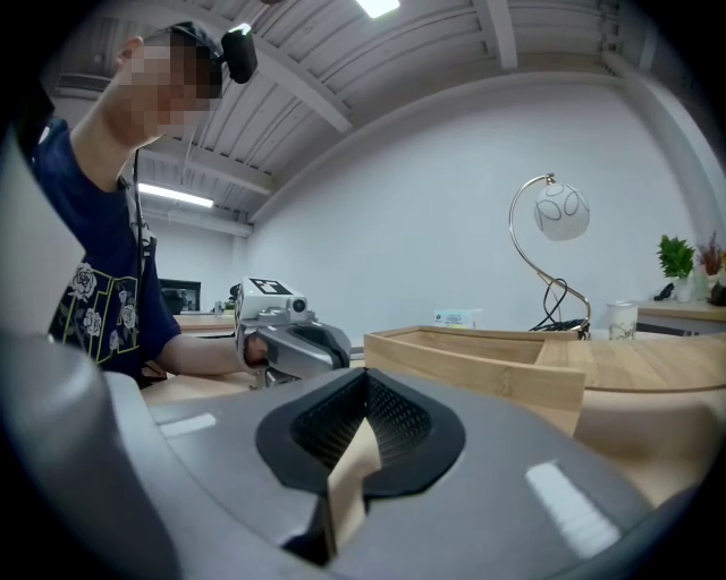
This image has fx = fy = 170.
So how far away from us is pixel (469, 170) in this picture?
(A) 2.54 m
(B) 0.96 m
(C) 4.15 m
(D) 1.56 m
(B)
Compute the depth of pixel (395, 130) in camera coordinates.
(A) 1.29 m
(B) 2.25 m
(A)
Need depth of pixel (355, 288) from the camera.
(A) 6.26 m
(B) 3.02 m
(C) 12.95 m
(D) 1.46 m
(D)
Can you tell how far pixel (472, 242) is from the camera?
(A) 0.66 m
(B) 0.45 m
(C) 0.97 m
(C)
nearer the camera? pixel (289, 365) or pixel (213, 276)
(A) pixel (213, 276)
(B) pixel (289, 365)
(B)
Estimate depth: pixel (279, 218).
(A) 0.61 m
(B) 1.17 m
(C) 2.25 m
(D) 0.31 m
(C)
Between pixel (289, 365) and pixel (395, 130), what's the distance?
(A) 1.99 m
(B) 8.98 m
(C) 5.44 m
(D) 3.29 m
(A)
